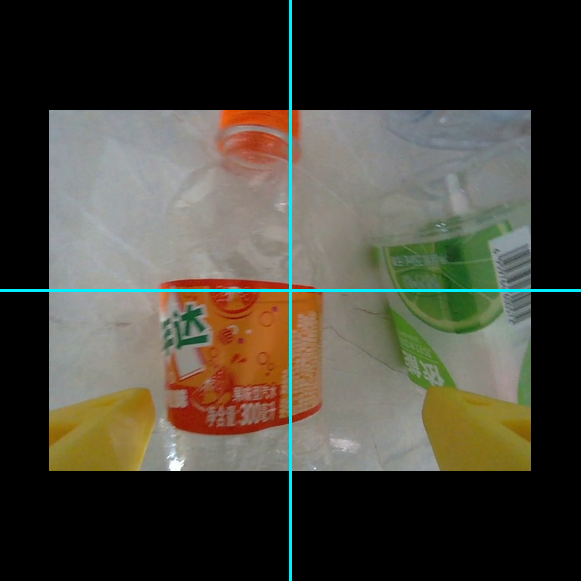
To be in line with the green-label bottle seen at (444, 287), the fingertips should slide six centimetres to the right.
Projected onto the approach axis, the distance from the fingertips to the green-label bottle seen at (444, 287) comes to three centimetres.
